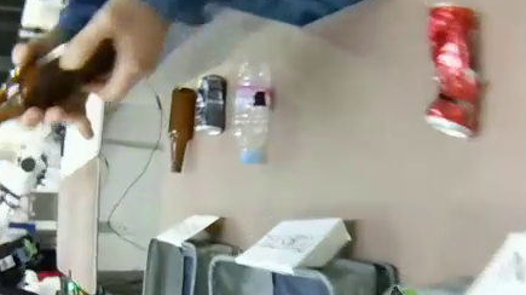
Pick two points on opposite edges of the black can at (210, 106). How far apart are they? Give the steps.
Real size ≈ 11.8 cm
Endpoints: (209, 134), (212, 75)
Apparent size = √((212 - 209)² + (134 - 75)²) = 59 px
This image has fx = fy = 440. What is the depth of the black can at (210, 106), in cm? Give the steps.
Depth = focal length × real size / apparent size = 440 × 11.8 / 59 = 88.0 cm
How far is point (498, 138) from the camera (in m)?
0.383
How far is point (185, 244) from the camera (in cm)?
78.0
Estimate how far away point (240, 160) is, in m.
0.804
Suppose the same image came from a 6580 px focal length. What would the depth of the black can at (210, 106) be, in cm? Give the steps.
Depth = focal length × real size / apparent size = 6580 × 11.8 / 59 = 1316.0 cm
